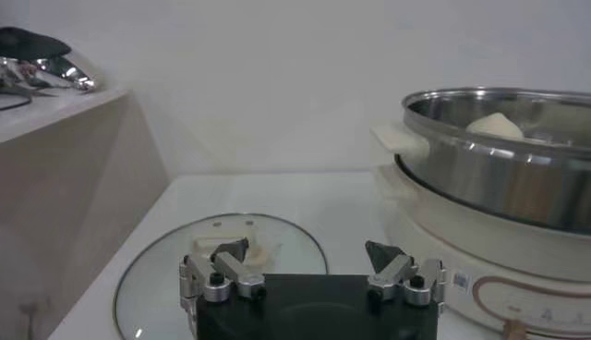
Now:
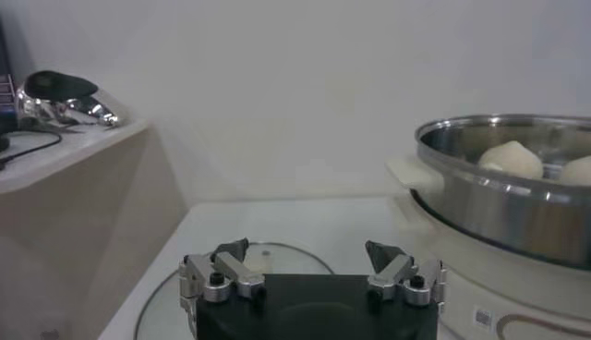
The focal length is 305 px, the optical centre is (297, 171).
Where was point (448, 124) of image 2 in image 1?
[435, 95]
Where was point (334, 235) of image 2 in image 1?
[319, 206]
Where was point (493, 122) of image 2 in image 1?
[479, 95]
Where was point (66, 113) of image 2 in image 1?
[37, 75]
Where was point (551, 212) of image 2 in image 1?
[533, 174]
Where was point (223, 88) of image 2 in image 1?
[207, 54]
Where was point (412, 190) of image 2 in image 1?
[396, 156]
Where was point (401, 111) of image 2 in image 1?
[388, 84]
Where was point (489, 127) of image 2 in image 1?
[475, 100]
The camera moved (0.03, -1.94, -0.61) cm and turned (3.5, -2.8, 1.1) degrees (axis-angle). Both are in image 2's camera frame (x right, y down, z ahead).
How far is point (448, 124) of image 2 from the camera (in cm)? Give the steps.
Match in image 1: (435, 95)
Lens distortion: small
Without the rotation = (435, 95) rotated by (-3.5, 2.8, -1.1) degrees = (450, 110)
Shift in y = 110 - 124 = -14 px
Pixels from centre = 110 - 171 = -61 px
Depth = (focal length × move down - pixels from centre × move ahead) / shift = (305 × (-1.94) - (-61) × (-0.61)) / (-14) = (-591.7 - 37.21) / (-14) = -628.91 / (-14) = 44.9 cm
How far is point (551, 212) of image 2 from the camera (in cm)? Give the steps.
Match in image 1: (533, 174)
Lens distortion: small
Without the rotation = (533, 174) rotated by (-3.5, 2.8, -1.1) degrees = (559, 188)
Shift in y = 188 - 212 = -24 px
Pixels from centre = 188 - 171 = 17 px
Depth = (focal length × move down - pixels from centre × move ahead) / shift = (305 × (-1.94) - 17 × (-0.61)) / (-24) = (-591.7 - (-10.37)) / (-24) = -581.33 / (-24) = 24.2 cm
